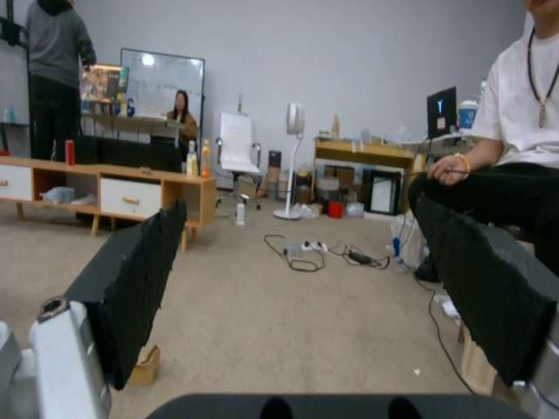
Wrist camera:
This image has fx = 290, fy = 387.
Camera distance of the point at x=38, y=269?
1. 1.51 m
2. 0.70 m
1
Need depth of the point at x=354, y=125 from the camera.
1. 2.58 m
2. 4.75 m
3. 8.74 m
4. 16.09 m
2
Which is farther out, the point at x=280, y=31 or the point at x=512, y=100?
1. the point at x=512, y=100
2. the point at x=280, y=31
2
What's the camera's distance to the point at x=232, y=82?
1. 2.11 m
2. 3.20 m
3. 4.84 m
3
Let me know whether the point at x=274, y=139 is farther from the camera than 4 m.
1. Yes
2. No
1
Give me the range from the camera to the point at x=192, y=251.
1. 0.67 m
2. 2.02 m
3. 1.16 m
2
